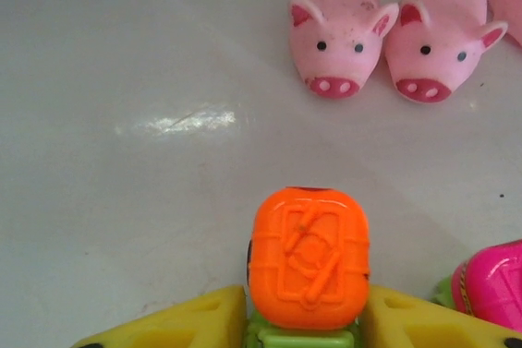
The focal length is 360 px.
The orange-topped toy at x=309, y=259 is at a depth of 7cm.
From where the picture was taken, the pink toy at x=339, y=24 is about 11cm away.
